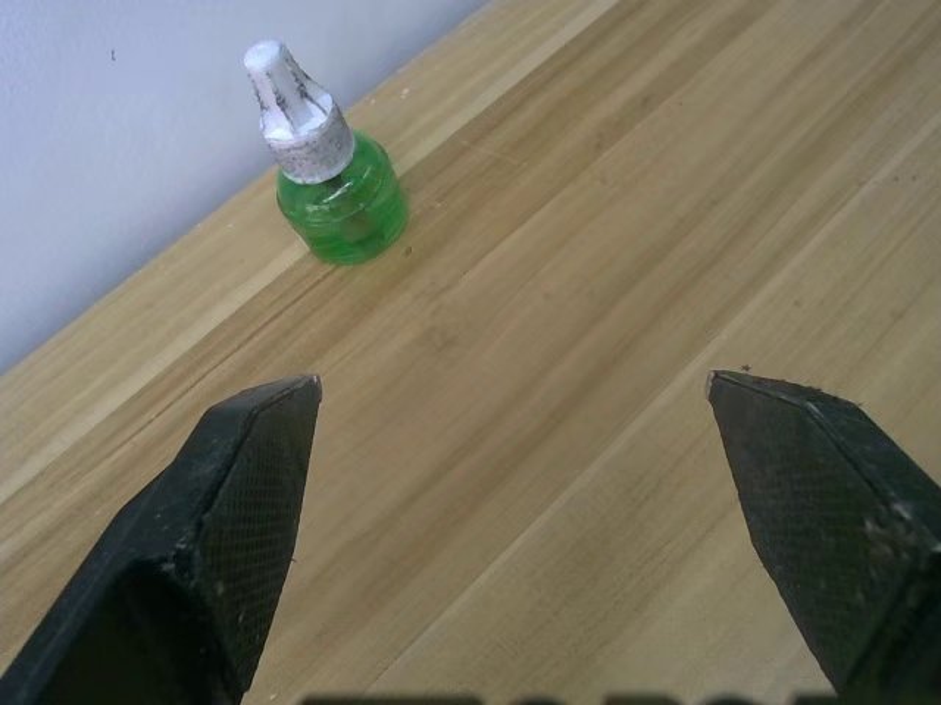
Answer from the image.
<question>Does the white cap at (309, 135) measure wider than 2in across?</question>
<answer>No.</answer>
